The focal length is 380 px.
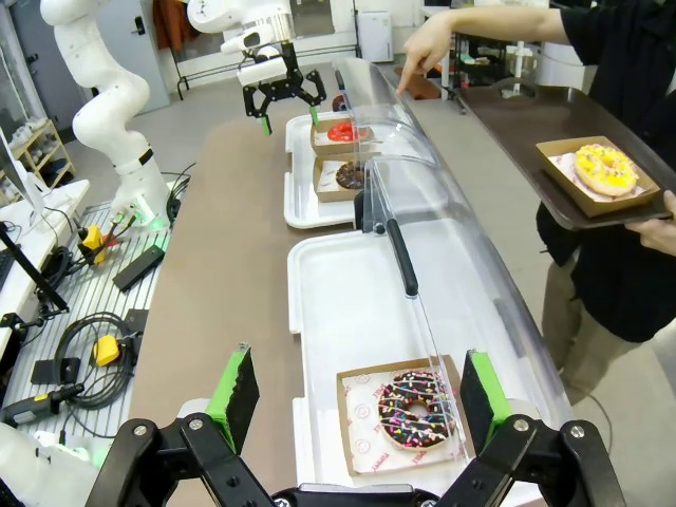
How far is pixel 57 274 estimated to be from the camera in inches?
33.47

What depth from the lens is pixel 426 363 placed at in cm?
44.9

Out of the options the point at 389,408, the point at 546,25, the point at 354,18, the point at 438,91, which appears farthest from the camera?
the point at 354,18

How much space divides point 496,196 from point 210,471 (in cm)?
223.8

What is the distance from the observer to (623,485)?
3.083 feet

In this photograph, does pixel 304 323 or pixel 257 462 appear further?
pixel 304 323

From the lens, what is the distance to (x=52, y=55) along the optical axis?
3220 millimetres

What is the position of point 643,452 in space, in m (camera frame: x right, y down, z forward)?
(1.169, 0.735, 0.996)

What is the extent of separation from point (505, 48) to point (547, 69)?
405 mm

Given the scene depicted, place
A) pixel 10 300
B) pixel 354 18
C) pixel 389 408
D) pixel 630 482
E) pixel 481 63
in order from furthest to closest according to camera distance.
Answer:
pixel 354 18, pixel 481 63, pixel 630 482, pixel 10 300, pixel 389 408

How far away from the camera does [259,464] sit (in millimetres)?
410

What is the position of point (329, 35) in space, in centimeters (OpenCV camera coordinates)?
(-12.0, -257.5, 385.2)

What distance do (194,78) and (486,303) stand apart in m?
4.53

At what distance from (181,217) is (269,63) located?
0.40 metres

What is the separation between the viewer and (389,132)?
1.861 ft

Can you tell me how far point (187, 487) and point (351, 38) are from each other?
14.905 feet

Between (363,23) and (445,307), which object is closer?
(445,307)

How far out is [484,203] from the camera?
2036mm

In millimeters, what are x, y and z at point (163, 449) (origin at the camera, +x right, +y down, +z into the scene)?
(-49, 52, 89)

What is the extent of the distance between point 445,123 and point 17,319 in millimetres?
2816

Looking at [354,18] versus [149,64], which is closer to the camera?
[149,64]

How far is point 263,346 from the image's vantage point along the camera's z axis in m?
0.53

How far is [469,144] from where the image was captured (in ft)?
8.13
